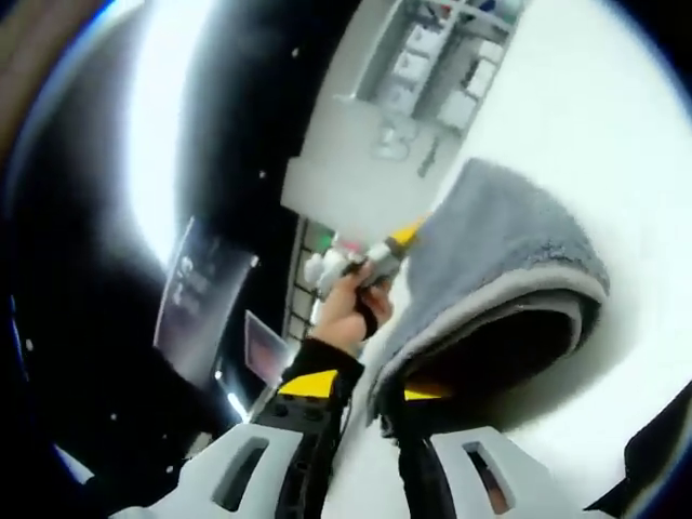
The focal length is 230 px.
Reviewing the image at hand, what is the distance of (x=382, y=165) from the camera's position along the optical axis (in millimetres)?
2625

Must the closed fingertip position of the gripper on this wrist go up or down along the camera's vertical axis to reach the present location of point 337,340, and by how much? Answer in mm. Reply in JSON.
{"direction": "down", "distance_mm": 46}

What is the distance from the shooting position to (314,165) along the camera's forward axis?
287.7 cm

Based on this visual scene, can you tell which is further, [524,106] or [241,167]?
[241,167]

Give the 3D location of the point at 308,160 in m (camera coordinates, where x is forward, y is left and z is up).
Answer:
(2.849, 0.716, 1.499)

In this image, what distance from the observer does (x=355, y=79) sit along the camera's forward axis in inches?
84.47

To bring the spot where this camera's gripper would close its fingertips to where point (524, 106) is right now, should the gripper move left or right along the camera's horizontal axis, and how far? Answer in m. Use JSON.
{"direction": "right", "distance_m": 0.201}

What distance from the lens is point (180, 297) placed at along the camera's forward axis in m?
0.66

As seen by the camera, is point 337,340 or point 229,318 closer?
point 337,340

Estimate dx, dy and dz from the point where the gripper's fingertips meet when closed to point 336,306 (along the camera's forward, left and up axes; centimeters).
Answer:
(21.7, 4.8, -0.1)

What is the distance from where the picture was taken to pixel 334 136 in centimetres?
259.9

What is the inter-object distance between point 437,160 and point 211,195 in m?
2.70

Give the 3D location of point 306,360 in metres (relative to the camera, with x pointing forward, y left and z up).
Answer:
(0.299, 0.076, -0.128)

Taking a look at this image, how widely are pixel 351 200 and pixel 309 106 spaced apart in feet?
4.94

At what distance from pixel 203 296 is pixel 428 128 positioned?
104.92 inches

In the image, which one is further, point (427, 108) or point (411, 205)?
point (411, 205)

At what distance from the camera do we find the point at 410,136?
2.33 metres

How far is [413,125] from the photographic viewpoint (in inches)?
88.38

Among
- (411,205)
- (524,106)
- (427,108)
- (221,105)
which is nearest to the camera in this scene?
(524,106)

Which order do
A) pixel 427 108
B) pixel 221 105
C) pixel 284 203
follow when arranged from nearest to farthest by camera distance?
pixel 221 105 → pixel 427 108 → pixel 284 203

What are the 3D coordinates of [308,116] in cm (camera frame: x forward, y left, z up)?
(256.4, 71.0, 209.0)

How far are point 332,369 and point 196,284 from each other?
66.7 centimetres

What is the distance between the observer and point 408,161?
98.29 inches

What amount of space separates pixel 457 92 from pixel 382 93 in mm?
896

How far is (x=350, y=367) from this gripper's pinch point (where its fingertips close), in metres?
0.20

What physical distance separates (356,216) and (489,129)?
2.77m

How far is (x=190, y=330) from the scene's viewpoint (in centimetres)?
66.0
